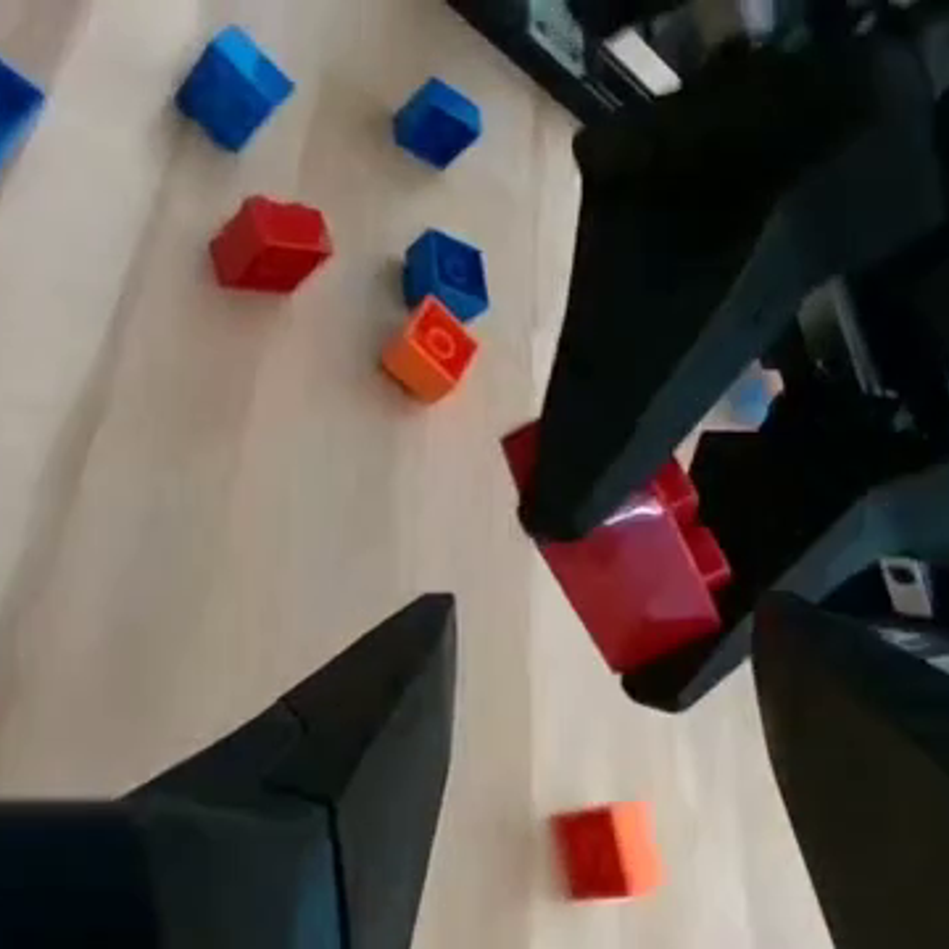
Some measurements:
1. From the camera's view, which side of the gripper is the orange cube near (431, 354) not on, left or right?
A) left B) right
B)
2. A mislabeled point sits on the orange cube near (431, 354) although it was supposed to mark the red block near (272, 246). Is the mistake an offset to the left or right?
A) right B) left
A)
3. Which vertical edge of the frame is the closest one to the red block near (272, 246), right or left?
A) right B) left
B)
